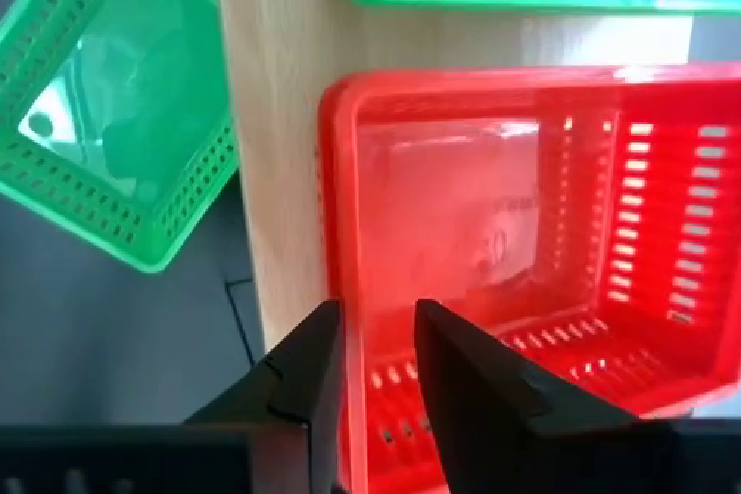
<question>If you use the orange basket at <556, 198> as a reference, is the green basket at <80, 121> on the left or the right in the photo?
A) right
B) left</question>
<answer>B</answer>
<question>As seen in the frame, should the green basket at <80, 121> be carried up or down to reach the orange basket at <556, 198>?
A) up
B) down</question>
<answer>B</answer>
